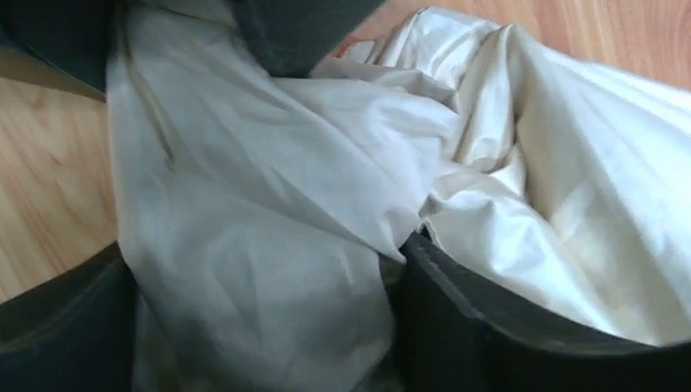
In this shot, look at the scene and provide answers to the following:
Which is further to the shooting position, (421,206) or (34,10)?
(421,206)

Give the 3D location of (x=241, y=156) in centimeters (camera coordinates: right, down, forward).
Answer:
(-2.1, -0.8, 10.7)

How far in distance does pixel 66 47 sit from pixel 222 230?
0.150 ft

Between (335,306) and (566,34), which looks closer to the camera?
(335,306)

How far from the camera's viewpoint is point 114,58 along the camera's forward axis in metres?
0.102

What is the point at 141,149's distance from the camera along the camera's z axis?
105 mm

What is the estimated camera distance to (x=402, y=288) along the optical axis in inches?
5.01

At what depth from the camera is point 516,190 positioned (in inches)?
6.46

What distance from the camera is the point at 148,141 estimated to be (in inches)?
4.13

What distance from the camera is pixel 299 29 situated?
0.269ft

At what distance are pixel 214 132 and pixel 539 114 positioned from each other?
10.5cm

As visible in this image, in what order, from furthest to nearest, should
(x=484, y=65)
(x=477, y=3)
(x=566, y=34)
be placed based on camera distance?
(x=566, y=34)
(x=477, y=3)
(x=484, y=65)

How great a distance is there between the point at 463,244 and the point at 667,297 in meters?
0.061

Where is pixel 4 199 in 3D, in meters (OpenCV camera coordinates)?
(-0.085, 0.001, 0.125)

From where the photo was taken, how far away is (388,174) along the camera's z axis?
0.121 meters

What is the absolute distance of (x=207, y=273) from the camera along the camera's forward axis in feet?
0.358

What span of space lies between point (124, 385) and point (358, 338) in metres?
0.051

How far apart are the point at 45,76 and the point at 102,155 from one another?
0.047 meters

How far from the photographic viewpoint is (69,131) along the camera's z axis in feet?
0.431

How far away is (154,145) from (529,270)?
99 millimetres

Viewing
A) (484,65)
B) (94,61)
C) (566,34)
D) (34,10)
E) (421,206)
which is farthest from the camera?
(566,34)

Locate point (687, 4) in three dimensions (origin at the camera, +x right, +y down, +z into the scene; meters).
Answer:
(0.156, -0.088, 0.268)
